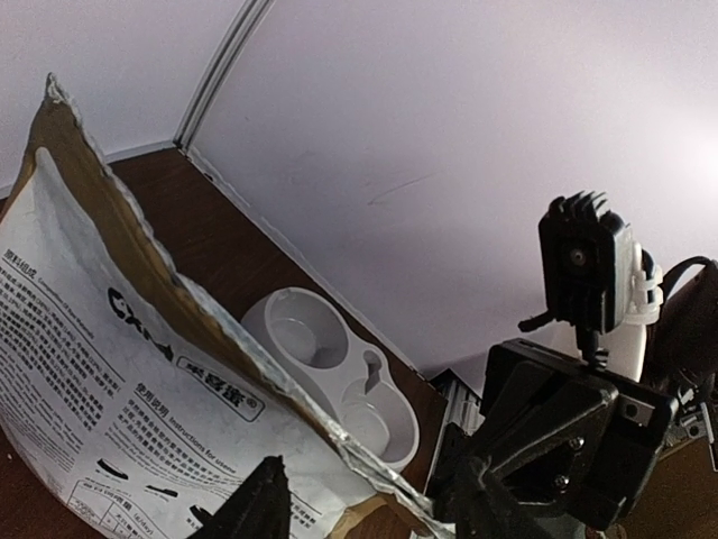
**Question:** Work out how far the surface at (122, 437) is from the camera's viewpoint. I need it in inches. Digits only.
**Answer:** 5.7

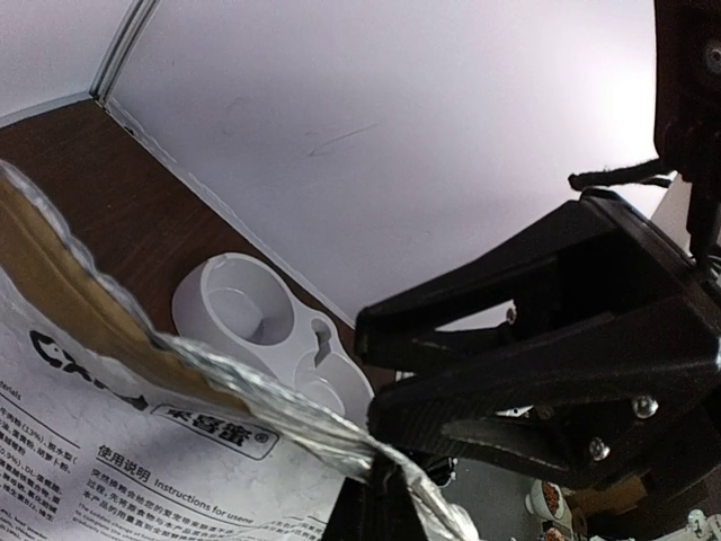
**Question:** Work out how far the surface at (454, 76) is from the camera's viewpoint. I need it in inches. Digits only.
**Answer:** 18.2

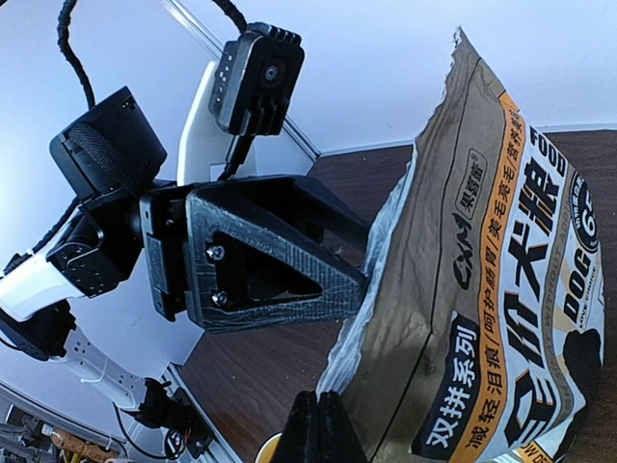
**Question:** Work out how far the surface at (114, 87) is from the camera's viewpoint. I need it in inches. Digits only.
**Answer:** 24.6

